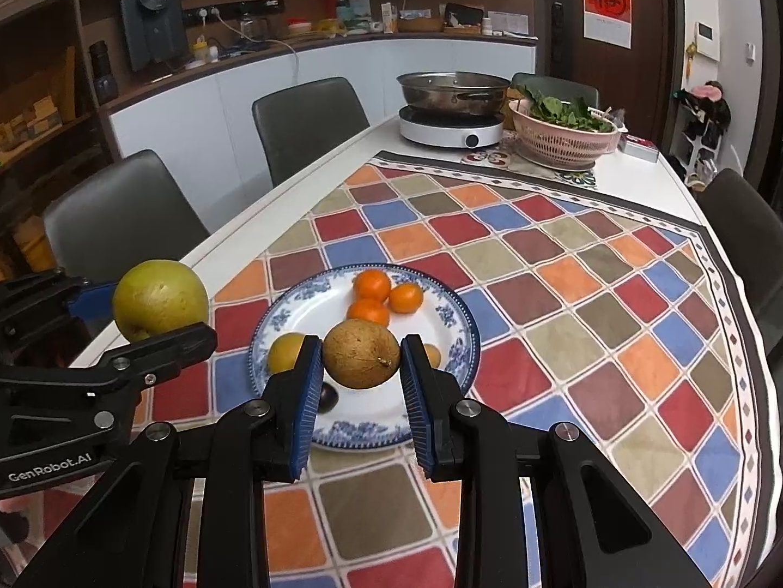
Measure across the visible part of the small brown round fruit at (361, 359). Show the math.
Real size ≈ 2.4 cm
Edges: (361, 319), (361, 388)
Size in the image = 388 - 319 = 69 px
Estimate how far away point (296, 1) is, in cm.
152.3
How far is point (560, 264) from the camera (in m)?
0.372
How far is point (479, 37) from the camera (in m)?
1.425
